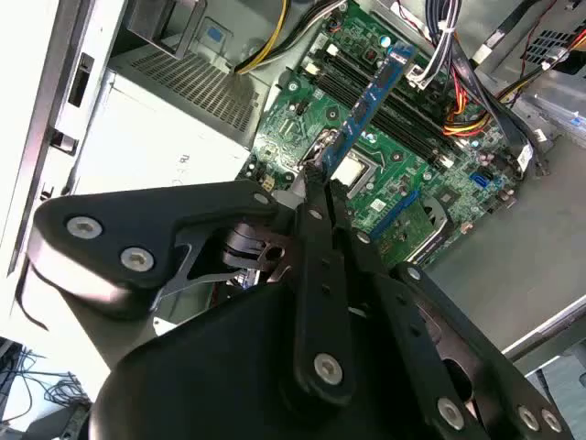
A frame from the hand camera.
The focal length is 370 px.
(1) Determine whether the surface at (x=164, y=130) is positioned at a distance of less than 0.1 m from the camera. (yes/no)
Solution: no
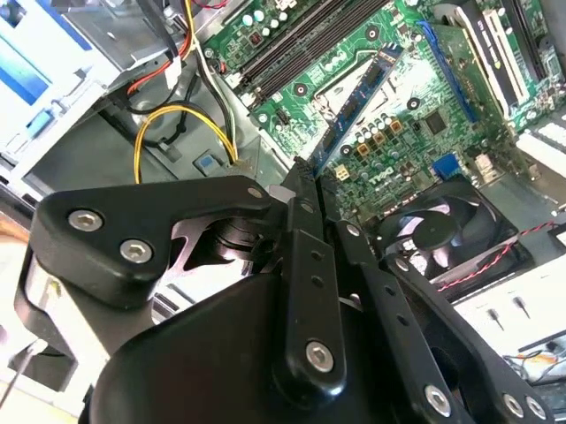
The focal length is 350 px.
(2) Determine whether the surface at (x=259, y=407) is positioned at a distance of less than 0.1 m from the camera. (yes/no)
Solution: yes
